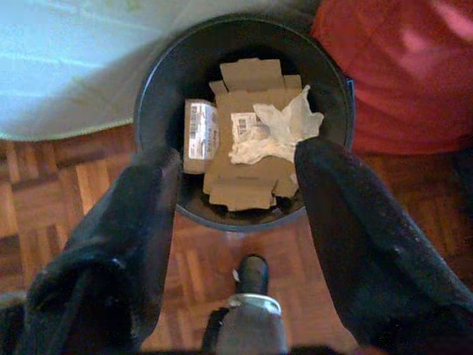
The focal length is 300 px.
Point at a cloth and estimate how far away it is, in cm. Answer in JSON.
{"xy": [404, 49], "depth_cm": 30.2}
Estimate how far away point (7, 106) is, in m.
0.480
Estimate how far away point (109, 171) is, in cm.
68.5
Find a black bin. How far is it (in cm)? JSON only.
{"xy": [179, 75], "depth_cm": 45.4}
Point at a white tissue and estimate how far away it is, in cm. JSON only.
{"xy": [293, 125], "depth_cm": 48.5}
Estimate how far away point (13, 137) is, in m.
0.612
